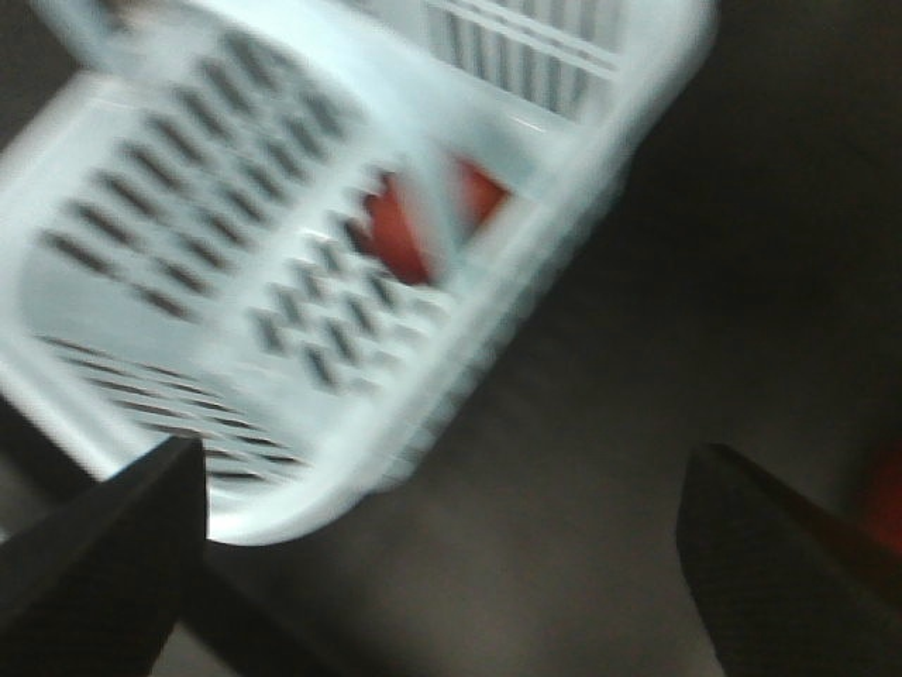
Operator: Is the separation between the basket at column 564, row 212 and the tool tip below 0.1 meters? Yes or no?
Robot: No
